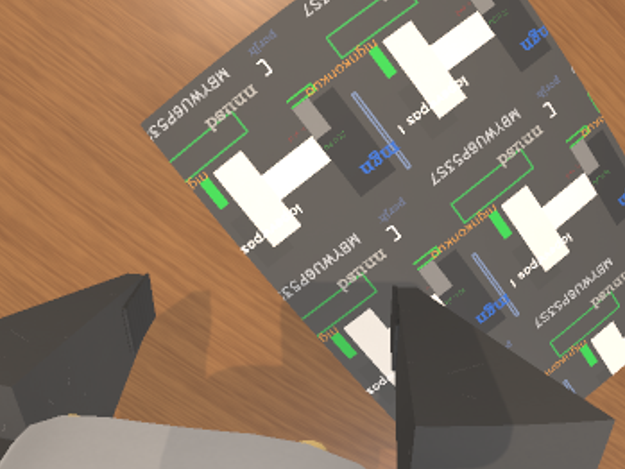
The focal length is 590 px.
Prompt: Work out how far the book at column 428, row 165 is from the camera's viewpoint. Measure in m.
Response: 0.215 m

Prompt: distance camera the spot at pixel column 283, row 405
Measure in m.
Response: 0.252 m

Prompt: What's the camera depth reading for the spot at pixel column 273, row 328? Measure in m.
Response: 0.243 m

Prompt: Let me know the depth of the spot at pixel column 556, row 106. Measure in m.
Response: 0.211 m

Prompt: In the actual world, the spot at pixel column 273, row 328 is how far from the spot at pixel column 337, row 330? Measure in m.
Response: 0.030 m

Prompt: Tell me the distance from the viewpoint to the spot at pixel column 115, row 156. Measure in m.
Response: 0.223 m

